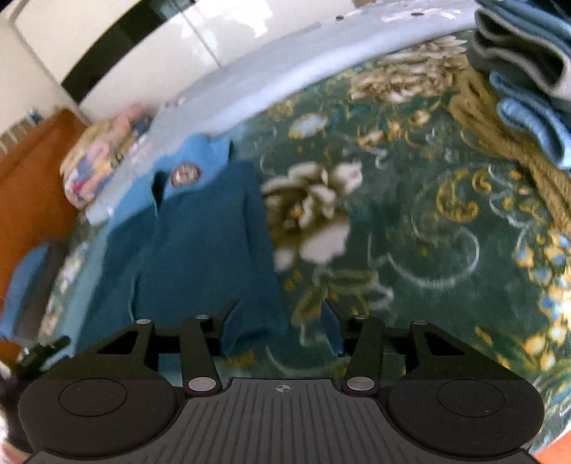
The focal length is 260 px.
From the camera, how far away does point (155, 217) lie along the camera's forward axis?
392 millimetres

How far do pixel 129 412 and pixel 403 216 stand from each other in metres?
0.224

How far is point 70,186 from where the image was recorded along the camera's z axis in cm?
101.2

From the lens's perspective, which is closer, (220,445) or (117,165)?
(220,445)

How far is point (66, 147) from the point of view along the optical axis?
1128mm

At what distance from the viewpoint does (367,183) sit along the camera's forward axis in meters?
0.253

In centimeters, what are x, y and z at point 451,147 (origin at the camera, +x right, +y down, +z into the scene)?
(17.2, -9.9, 21.9)

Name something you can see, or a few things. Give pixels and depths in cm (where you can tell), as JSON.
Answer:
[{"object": "wooden headboard", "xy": [25, 200]}, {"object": "round red-rimmed badge", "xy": [186, 175], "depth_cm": 40.8}]

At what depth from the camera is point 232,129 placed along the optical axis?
55.9cm

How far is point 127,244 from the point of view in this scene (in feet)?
1.282

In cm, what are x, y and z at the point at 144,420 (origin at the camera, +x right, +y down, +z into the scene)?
(-2.8, 3.6, 4.0)

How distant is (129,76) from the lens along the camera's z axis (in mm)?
1380

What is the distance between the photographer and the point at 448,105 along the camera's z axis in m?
0.259

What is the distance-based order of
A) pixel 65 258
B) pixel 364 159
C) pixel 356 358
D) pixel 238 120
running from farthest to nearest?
pixel 65 258 > pixel 238 120 > pixel 364 159 > pixel 356 358

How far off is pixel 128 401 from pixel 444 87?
1.467 feet

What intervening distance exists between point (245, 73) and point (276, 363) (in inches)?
34.07

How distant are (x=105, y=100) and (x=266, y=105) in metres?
1.763

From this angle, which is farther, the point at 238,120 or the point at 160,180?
the point at 238,120
